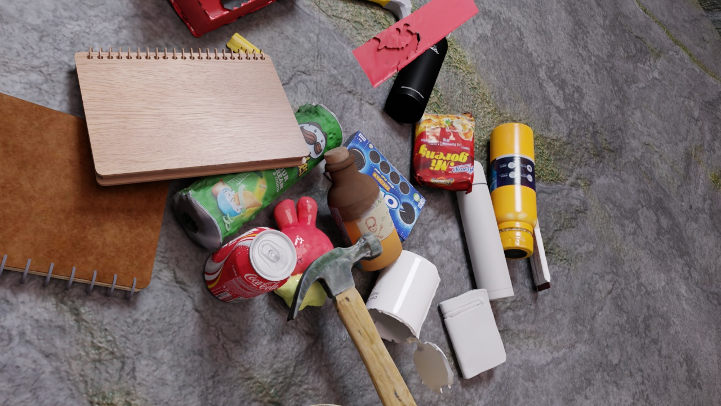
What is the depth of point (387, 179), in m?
0.718
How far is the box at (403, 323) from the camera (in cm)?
66.0
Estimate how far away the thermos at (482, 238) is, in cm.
82.3
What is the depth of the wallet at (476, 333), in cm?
76.2
